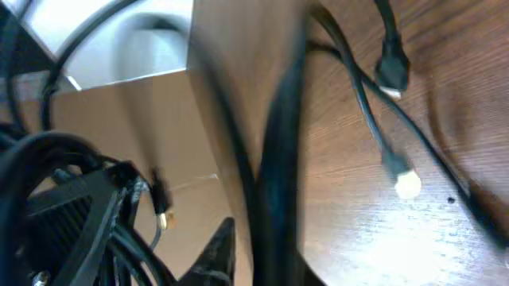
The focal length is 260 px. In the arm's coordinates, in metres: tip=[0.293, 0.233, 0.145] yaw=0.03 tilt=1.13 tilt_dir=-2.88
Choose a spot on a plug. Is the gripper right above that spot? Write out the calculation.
Plug: at (393, 64)
Going straight down, the gripper lands at: (499, 131)
Offset right in the picture ≈ -0.077 m
Offset up in the picture ≈ 0.016 m
Picture right, in the arm's axes = (cos(yaw), sin(yaw)) = (cos(0.03), sin(0.03)) = (1.000, 0.030)
Picture up, in the arm's axes = (-sin(yaw), cos(yaw)) = (-0.030, 1.000)
Move = offset right * picture right + offset up * picture up = -0.077 * (1.000, 0.030) + 0.016 * (-0.030, 1.000) = (-0.077, 0.014) m
New position = tip + move = (0.293, 0.233) + (-0.077, 0.014) = (0.216, 0.247) m
Length of the move = sqrt((-0.077)^2 + 0.014^2) = 0.078 m
Lined up (within 0.02 m)? 0.078 >= 0.02, so no
